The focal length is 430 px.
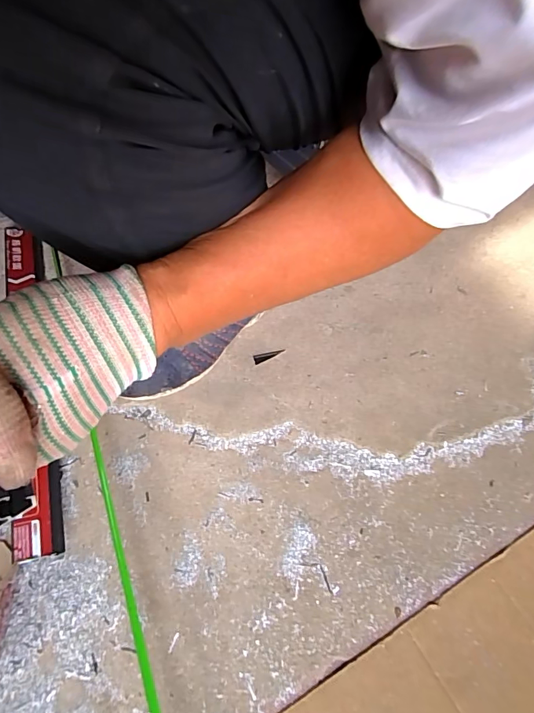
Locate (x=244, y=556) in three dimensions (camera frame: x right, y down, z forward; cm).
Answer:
(-2.4, 21.7, 46.7)

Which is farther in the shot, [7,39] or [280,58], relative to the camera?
[280,58]

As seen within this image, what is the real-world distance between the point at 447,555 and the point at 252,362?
0.313 meters

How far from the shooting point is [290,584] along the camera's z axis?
1.483ft

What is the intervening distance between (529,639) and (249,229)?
1.547ft

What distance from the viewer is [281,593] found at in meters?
0.448

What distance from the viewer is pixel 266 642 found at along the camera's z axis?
1.410ft

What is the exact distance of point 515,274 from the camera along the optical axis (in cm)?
61.3

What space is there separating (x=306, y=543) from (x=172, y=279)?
355 millimetres

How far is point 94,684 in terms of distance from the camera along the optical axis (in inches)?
16.49

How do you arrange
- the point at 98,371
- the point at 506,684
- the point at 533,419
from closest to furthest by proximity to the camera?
1. the point at 98,371
2. the point at 506,684
3. the point at 533,419

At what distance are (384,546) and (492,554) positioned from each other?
0.376 feet

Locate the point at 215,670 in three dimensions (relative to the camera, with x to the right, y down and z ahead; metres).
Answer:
(-0.050, 0.308, 0.421)

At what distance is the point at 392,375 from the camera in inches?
21.58

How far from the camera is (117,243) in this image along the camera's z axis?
0.761 ft

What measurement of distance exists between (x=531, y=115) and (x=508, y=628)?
45.9cm

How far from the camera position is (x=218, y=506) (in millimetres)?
490

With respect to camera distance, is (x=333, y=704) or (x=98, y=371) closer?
(x=98, y=371)

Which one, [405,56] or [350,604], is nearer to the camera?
[405,56]

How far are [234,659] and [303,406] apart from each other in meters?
0.273

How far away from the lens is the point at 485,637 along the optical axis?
42.0 centimetres

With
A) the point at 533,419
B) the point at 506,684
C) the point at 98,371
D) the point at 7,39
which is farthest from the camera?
the point at 533,419

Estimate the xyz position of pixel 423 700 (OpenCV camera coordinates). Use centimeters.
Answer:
(14.5, 31.9, 39.8)
